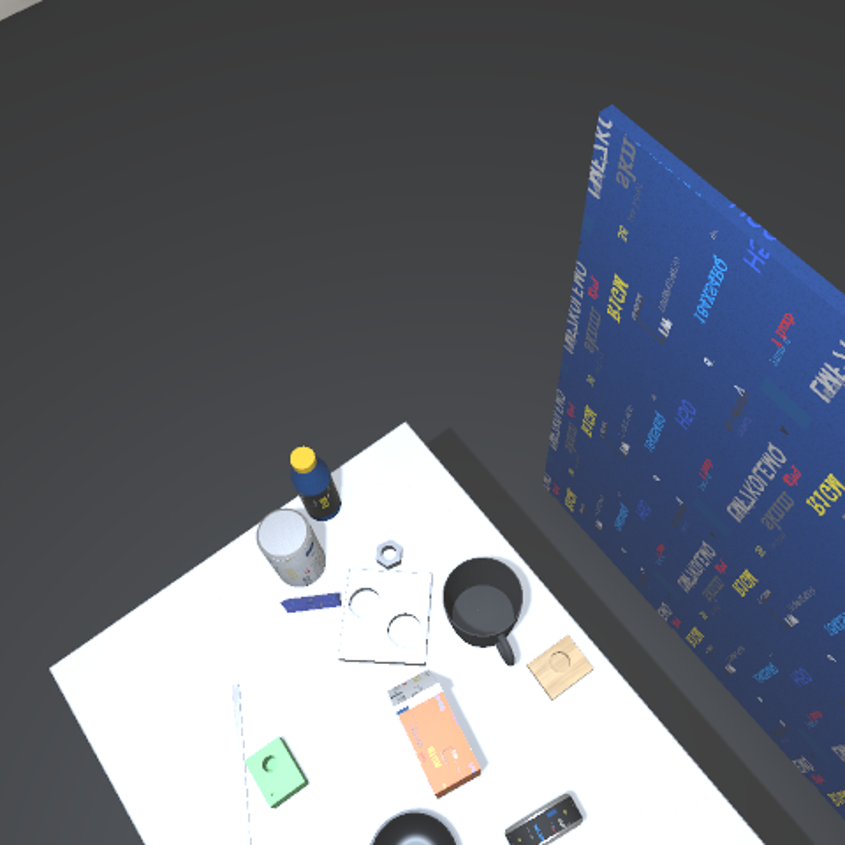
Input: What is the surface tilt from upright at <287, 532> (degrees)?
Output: 90
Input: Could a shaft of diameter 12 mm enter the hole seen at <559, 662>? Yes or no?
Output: yes
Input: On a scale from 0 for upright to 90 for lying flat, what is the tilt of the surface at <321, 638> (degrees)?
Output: 90
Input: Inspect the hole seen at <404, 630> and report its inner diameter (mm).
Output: 44
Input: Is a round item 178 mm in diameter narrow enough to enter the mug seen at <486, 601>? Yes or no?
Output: no
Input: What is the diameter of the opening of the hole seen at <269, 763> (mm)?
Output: 18
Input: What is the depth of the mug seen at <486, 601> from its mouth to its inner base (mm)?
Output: 90
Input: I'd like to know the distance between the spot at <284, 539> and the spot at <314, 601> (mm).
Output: 102
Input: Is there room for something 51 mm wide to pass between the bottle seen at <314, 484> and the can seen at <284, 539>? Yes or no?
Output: no
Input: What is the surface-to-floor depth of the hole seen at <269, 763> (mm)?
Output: 25
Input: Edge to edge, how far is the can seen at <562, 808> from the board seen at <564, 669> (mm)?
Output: 110
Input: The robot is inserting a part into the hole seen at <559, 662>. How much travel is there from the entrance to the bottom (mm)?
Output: 8
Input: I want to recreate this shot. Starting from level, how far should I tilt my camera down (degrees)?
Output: 63
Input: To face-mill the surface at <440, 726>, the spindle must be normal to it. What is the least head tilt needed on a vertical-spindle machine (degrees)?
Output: 0
